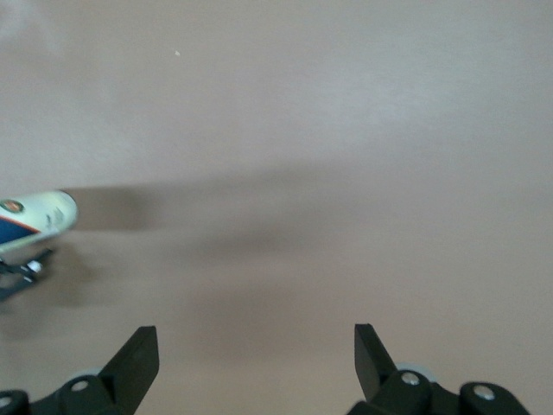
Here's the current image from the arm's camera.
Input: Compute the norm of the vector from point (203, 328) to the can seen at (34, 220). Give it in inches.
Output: 12.4 inches
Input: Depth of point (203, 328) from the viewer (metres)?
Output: 0.592 metres
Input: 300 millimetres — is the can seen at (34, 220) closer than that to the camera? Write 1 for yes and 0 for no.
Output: 0
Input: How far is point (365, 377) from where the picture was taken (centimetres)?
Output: 13.1 centimetres
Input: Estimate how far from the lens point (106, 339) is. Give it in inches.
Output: 24.6 inches
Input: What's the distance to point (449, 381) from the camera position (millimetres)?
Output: 552 millimetres
